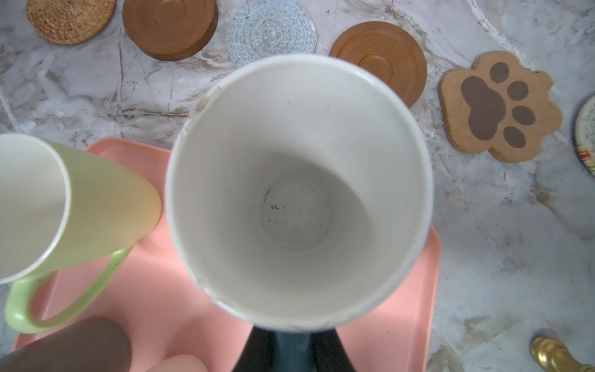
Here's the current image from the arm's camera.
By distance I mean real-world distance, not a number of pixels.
Operator: What distance is there between the spot at <265, 335> and the spot at <145, 274>?
Robot: approx. 21.0cm
Operator: From where this photo was taken, how far away is the spot at <145, 274>?
Robot: approx. 21.5cm
Operator: Which would the camera see as farther away: the spot at <79, 176> or the spot at <535, 307>?
Robot: the spot at <535, 307>
Operator: Could you estimate how far the spot at <107, 112> is from the camera?
Robot: approx. 24.2cm
